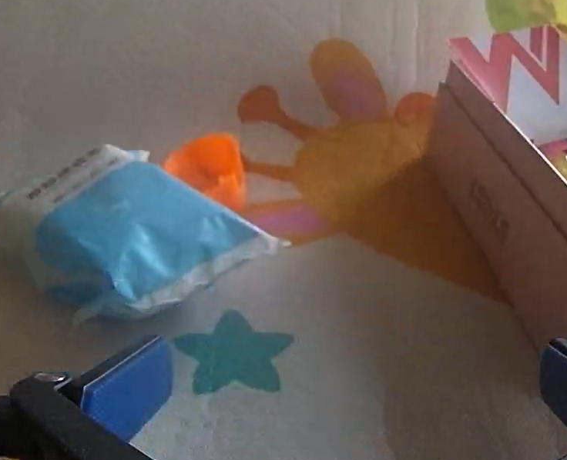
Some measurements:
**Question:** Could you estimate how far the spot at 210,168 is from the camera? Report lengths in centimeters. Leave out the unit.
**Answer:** 28.4

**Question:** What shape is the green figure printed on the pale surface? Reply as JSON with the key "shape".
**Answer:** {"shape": "star"}

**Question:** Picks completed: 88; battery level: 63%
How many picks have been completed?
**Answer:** 88 picks have been completed.

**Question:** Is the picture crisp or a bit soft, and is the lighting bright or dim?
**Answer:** A bit soft and dim

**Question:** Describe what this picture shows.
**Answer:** A gripper's blue-padded fingers reach over a pale surface with cartoon prints, where a soft packet, an orange plastic item and a pinkish box are sitting.

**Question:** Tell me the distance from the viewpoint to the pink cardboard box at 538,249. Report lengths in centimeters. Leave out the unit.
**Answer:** 22.8

